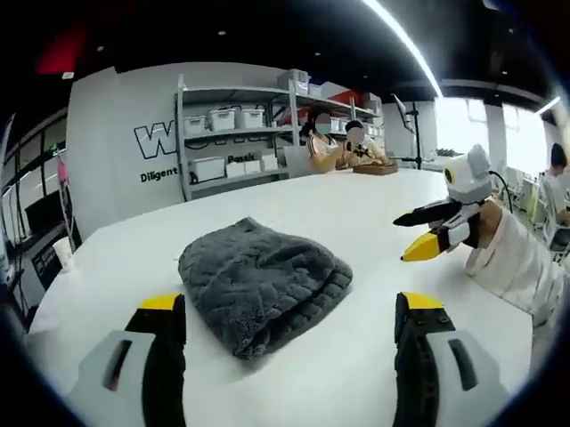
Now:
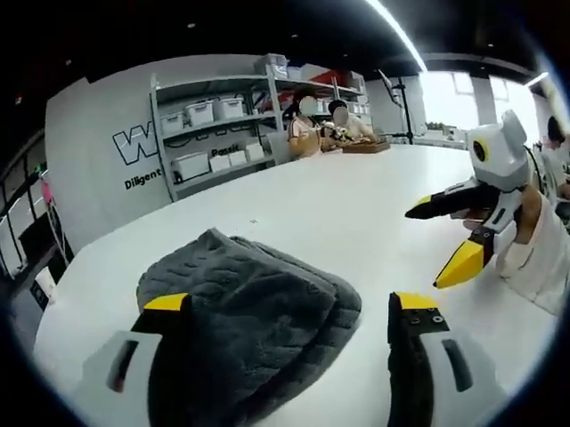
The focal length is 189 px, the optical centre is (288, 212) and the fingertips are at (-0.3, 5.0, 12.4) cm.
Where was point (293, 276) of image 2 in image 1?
[309, 244]
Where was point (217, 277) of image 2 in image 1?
[256, 246]
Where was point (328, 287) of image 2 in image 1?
[331, 255]
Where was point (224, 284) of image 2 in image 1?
[260, 250]
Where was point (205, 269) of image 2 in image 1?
[244, 242]
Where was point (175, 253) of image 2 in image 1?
[218, 232]
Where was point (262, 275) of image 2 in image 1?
[287, 245]
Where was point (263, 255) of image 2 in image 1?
[287, 235]
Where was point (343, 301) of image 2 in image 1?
[339, 269]
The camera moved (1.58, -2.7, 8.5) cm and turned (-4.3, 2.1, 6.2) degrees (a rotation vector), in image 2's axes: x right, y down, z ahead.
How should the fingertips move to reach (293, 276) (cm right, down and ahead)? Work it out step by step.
Same point in image 1: (309, 244)
Lens distortion: small
With the camera's turn undone = (309, 244) rotated by (4.3, -2.1, -6.2) degrees = (304, 227)
Shift in y = 227 - 276 = -49 px
Pixels from centre = 227 - 212 = 15 px
Depth = (focal length × move down - pixels from centre × move ahead) / shift = (189 × (-2.7) - 15 × 8.5) / (-49) = (-510.3 - 127.5) / (-49) = -637.8 / (-49) = 13.0 cm
Right of the camera ≈ 0.3 cm
Down from the camera ≈ 4.6 cm
From the fingertips = (right, down, depth) - fingertips = (0.3, 4.6, 13.0) - (-0.3, 5.0, 12.4) = (0.6, -0.4, 0.6) cm
Between the fingers? maybe
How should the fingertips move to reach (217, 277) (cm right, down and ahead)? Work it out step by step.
Same point in image 1: (256, 246)
Lens distortion: too large to triangulate
Estimated depth ≈ 14.8 cm
Right of the camera ≈ -6.1 cm
Down from the camera ≈ 5.6 cm
From the fingertips = (right, down, depth) - fingertips = (-6.1, 5.6, 14.8) - (-0.3, 5.0, 12.4) = (-5.8, 0.6, 2.4) cm
Between the fingers? no
